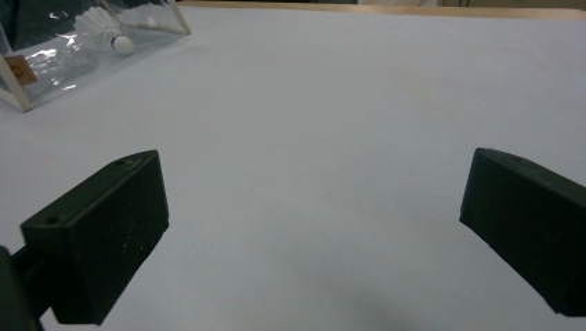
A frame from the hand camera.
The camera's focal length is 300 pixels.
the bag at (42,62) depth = 47.8 centimetres.
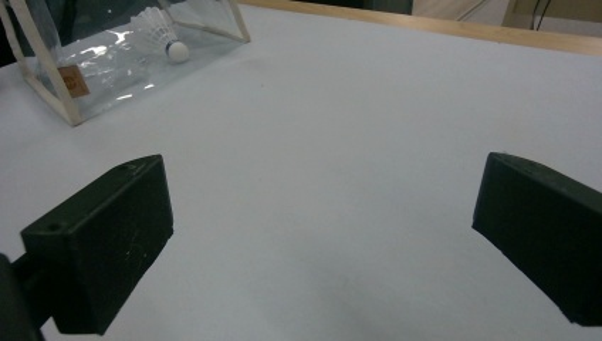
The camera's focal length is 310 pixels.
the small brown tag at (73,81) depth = 31.7 centimetres.
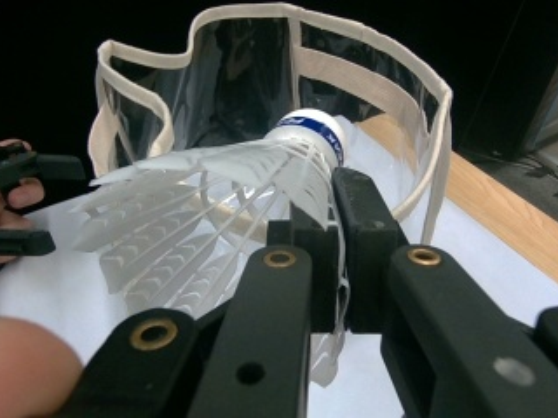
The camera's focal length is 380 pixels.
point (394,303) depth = 7.7 centimetres.
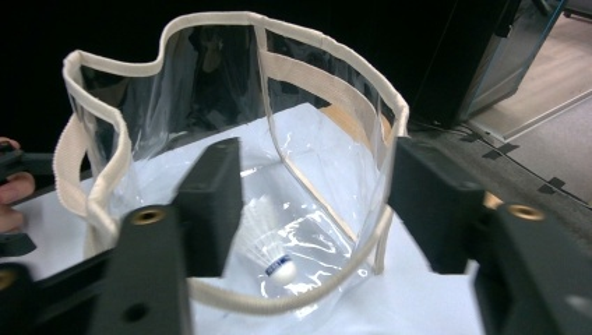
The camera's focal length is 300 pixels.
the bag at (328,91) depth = 28.0 centimetres.
